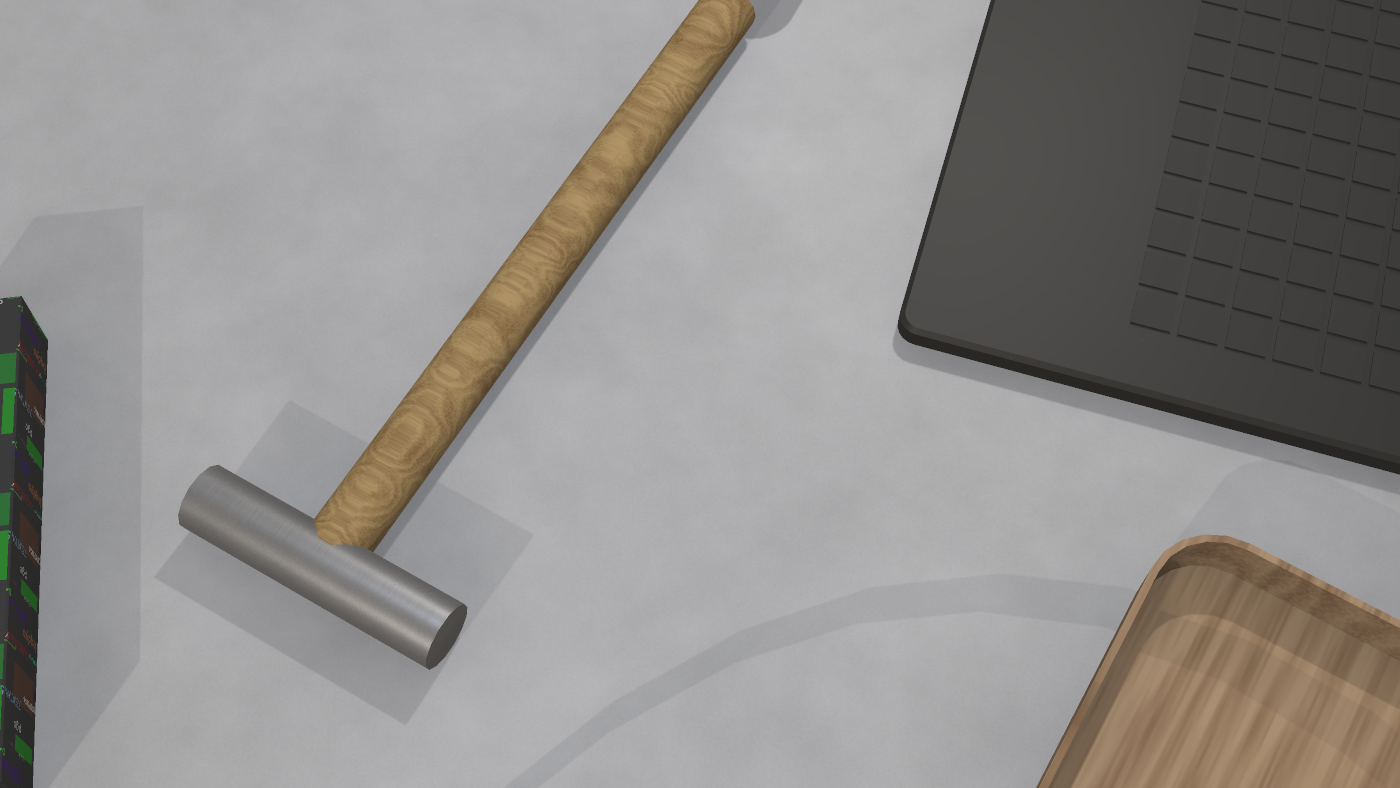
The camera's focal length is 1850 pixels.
### How far apart are the spot at pixel (x=559, y=46) and the hammer at pixel (x=459, y=377) in real space, point to point?
(A) 1120 millimeters (B) 334 millimeters (C) 612 millimeters (D) 183 millimeters
D

### How far is the spot at pixel (x=46, y=620) located from the spot at pixel (x=1340, y=94)?
(A) 238 millimeters (B) 367 millimeters (C) 568 millimeters (D) 154 millimeters
C

### Tell me the distance from the viewpoint to the hammer at pixel (x=459, y=377).
(A) 706 millimeters (B) 486 millimeters
A

### Between the spot at pixel (x=565, y=168) and the spot at pixel (x=1180, y=205), what's the distance?
(A) 256 millimeters (B) 173 millimeters
A

### How far is the spot at pixel (x=1180, y=205) from where the picture was taken?
(A) 1326 millimeters (B) 439 millimeters (C) 763 millimeters (D) 252 millimeters
C

### Estimate the camera's range to the spot at pixel (x=565, y=168).
(A) 782 millimeters (B) 367 millimeters (C) 536 millimeters
A

### Under 510 millimeters from the camera, the spot at pixel (x=1250, y=21)?
(A) Yes (B) No
B

### Determine the distance from the spot at pixel (x=1069, y=64) to the spot at pixel (x=1250, y=21).
(A) 135 millimeters (B) 85 millimeters (C) 340 millimeters (D) 214 millimeters
B

